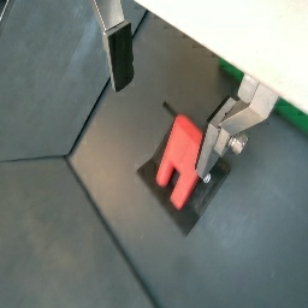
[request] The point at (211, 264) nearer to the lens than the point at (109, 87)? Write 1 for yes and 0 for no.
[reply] 1
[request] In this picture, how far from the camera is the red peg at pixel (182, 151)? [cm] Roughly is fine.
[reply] 27 centimetres.
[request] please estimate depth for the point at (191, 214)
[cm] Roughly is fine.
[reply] 32 centimetres.
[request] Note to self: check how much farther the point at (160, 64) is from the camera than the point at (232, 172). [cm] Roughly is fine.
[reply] 7 centimetres.
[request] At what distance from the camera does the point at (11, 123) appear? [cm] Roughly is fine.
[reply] 41 centimetres.
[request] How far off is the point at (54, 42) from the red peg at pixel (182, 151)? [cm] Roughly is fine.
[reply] 31 centimetres.
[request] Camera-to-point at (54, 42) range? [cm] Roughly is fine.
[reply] 38 centimetres.
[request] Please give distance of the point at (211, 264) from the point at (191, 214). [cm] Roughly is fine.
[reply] 7 centimetres.
